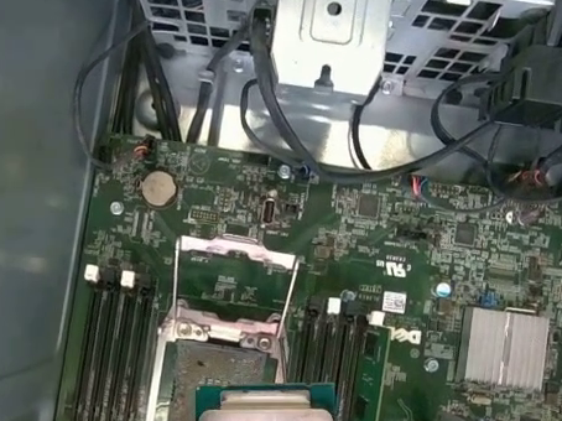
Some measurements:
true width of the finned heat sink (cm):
4.7
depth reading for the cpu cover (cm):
28.5
